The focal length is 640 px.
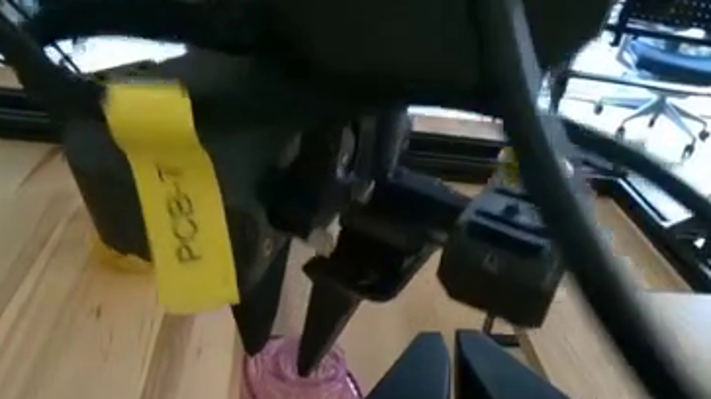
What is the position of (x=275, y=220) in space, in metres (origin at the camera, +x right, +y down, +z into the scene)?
(-0.019, 0.005, 0.156)

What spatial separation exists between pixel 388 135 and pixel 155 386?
0.726ft

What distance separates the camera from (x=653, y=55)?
123.51 inches

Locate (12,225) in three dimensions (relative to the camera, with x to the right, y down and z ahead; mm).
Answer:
(-237, 19, 452)

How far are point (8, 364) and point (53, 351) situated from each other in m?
0.02

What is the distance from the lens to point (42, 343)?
356 millimetres

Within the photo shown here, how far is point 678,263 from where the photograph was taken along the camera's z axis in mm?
533

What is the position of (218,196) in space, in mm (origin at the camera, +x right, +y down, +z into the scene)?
(-28, 0, 132)

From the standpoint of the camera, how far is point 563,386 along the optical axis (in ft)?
1.03

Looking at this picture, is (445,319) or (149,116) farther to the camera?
(445,319)

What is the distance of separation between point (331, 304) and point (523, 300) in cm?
7.3

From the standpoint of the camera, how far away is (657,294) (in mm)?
405

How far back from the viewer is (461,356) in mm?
90

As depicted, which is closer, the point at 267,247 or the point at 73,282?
the point at 267,247

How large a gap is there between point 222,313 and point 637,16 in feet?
7.56

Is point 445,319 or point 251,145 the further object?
point 445,319

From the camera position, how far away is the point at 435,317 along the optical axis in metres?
0.43

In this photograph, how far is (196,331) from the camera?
381 millimetres

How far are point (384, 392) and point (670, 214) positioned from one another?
58.4 centimetres

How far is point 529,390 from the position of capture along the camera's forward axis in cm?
7.7

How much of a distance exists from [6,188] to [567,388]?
425 millimetres

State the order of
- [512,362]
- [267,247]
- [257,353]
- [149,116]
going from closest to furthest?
[512,362]
[149,116]
[267,247]
[257,353]

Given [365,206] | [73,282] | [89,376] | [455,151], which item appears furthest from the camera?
[455,151]
